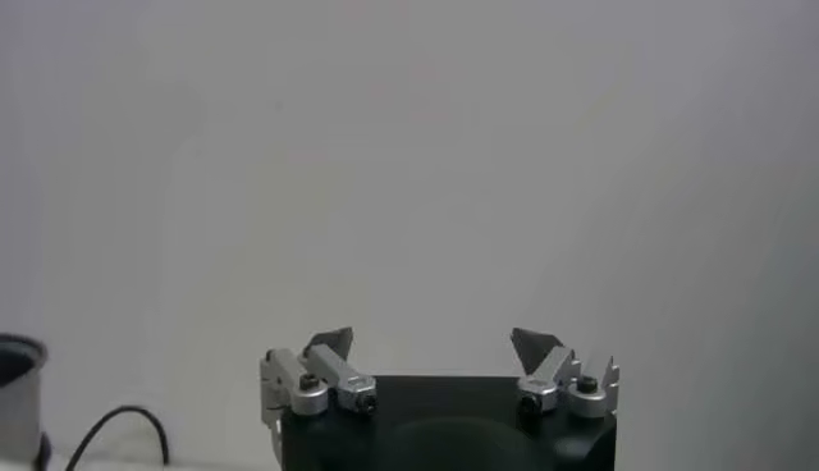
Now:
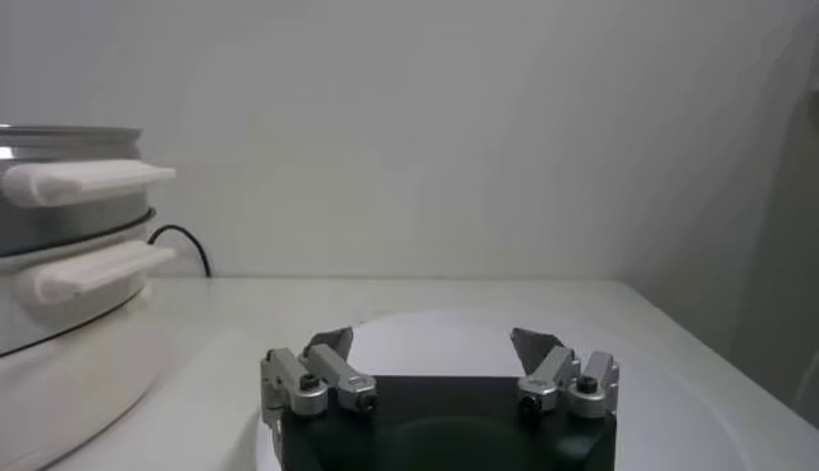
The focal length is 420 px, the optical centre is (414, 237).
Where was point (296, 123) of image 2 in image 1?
[286, 291]
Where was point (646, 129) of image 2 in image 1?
[716, 319]
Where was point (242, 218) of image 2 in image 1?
[215, 396]
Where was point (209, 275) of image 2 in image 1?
[166, 462]
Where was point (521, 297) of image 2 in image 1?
out of view
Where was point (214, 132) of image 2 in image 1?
[194, 295]
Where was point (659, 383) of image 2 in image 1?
out of view
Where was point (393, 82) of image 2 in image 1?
[400, 251]
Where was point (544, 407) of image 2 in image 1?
on the gripper
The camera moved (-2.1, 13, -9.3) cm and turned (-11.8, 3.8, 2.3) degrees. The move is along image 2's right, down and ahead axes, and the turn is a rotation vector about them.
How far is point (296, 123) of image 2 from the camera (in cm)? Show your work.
Match in image 1: (286, 291)
Lens distortion: small
With the camera's turn undone = (286, 291) rotated by (11.8, -3.8, -2.3) degrees = (256, 210)
Parallax in y = 210 − 123 = 87 px
Pixels from centre = 210 − 237 = -27 px
Depth = (focal length × move down − pixels from centre × move ahead) ÷ parallax = (420 × 13 − (-27) × (-9.3)) ÷ 87 = (5460 − 251.1) ÷ 87 = 5208.9 ÷ 87 = 59.9 cm
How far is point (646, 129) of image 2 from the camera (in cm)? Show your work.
Match in image 1: (716, 319)
Lens distortion: small
With the camera's turn undone = (716, 319) rotated by (11.8, -3.8, -2.3) degrees = (673, 219)
Parallax in y = 219 − 129 = 90 px
Pixels from centre = 219 − 237 = -18 px
Depth = (focal length × move down − pixels from centre × move ahead) ÷ parallax = (420 × 13 − (-18) × (-9.3)) ÷ 90 = (5460 − 167.4) ÷ 90 = 5292.6 ÷ 90 = 58.8 cm
